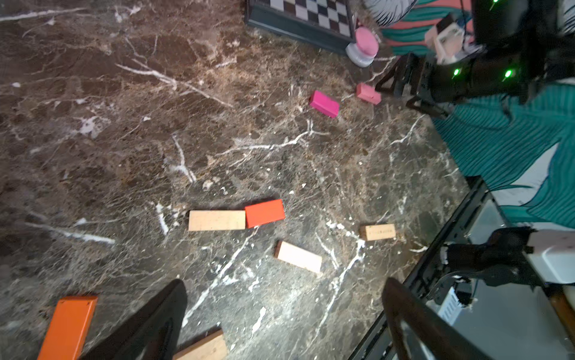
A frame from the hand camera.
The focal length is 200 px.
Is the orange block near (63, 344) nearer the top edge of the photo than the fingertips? No
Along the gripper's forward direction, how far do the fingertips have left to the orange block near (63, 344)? 4.3 centimeters
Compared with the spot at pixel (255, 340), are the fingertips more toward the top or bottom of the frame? Top
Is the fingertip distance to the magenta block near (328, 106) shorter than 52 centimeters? Yes
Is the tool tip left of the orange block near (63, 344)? No
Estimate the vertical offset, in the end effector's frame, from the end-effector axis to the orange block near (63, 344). Down: 14.0 centimeters
